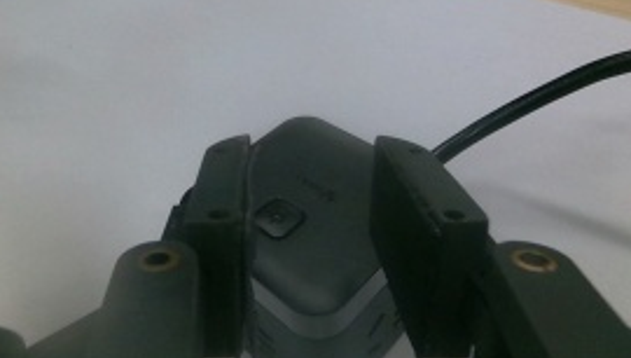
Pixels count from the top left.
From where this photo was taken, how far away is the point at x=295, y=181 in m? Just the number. 0.151
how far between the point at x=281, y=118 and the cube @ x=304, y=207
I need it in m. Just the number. 0.132
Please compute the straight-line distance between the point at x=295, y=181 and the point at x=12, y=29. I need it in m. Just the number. 0.329
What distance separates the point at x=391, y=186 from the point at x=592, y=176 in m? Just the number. 0.172
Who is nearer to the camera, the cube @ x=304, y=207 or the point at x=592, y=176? cube @ x=304, y=207
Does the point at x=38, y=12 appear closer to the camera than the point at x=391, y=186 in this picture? no
